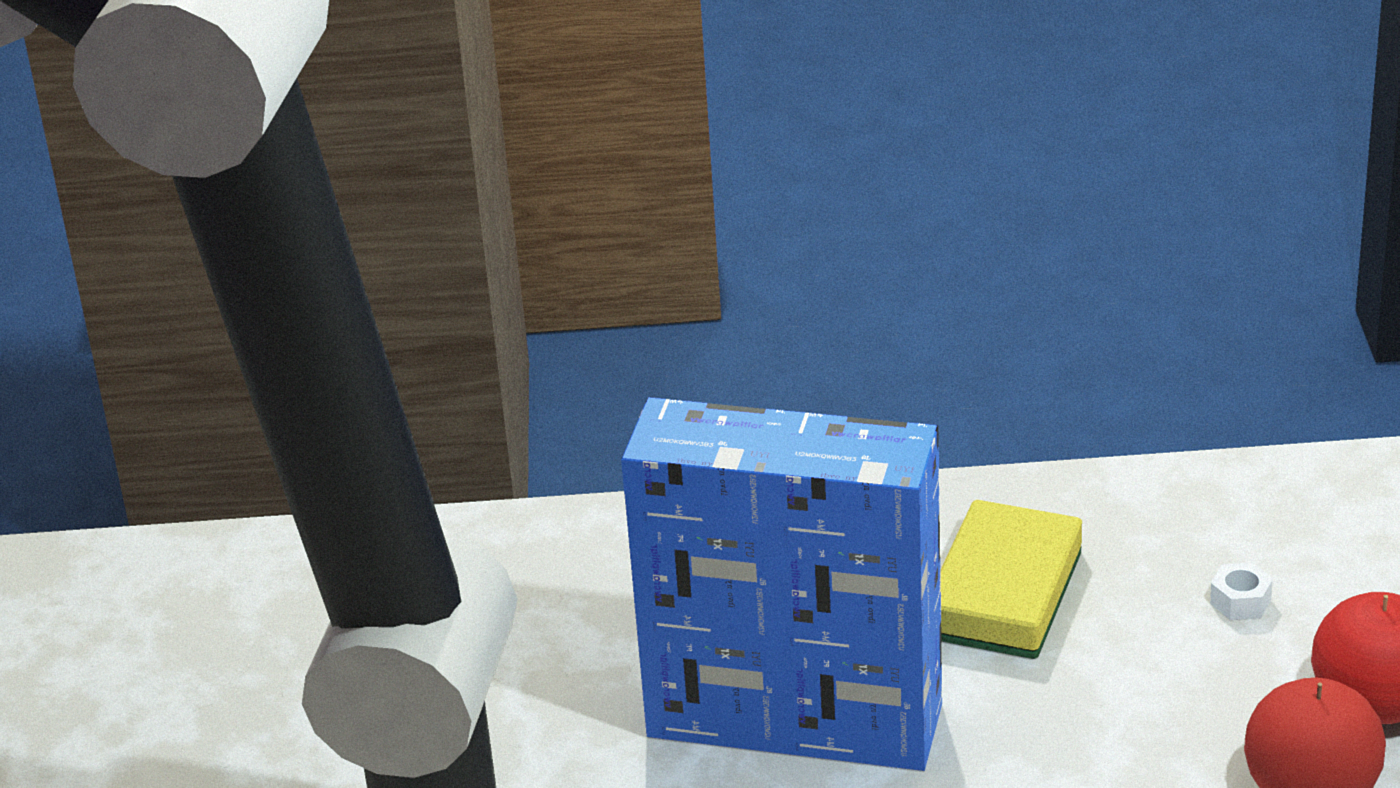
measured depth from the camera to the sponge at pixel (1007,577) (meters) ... 1.8
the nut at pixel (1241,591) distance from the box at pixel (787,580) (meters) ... 0.3
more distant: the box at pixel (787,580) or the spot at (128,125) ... box at pixel (787,580)
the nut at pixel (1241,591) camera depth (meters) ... 1.8
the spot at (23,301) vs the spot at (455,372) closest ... spot at (455,372)
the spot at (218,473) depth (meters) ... 2.7
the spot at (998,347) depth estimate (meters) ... 3.1
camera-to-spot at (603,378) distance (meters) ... 3.1
